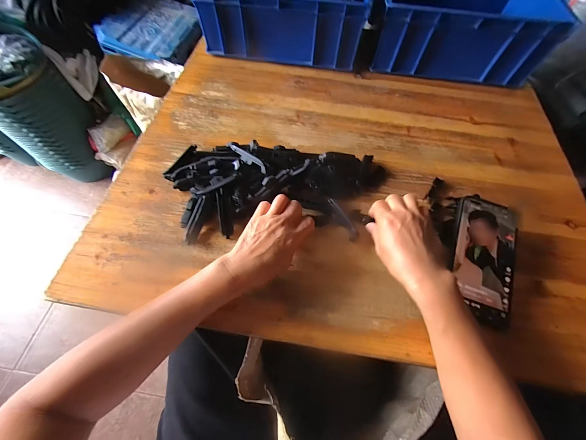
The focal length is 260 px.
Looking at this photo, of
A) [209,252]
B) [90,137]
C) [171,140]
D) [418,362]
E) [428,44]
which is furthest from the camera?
[90,137]

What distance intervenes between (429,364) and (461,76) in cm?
60.5

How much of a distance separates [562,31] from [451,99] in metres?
0.196

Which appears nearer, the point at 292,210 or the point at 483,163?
the point at 292,210

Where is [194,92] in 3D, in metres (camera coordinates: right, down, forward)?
(-0.194, -0.250, 0.515)

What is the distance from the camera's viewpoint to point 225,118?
488 millimetres

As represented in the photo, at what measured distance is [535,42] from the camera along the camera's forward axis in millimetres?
503

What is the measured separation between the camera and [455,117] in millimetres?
521

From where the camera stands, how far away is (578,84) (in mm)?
663

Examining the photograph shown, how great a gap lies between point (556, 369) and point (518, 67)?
0.565m

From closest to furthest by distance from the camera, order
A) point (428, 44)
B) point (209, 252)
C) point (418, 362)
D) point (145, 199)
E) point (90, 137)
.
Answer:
1. point (418, 362)
2. point (209, 252)
3. point (145, 199)
4. point (428, 44)
5. point (90, 137)

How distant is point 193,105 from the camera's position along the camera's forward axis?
498 millimetres

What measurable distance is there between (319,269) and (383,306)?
92 millimetres

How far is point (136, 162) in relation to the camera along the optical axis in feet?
1.392

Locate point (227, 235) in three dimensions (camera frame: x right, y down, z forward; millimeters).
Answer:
(-90, 22, 361)

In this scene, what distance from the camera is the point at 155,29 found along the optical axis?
111.9cm

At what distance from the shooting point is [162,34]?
1119 mm

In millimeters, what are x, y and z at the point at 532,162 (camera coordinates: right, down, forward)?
(426, -103, 466)

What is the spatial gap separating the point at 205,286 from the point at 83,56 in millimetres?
1342

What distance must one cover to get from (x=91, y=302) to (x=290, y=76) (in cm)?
52.9

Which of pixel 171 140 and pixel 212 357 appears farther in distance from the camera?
pixel 171 140

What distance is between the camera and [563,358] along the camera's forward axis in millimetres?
307

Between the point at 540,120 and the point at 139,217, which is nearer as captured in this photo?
the point at 139,217
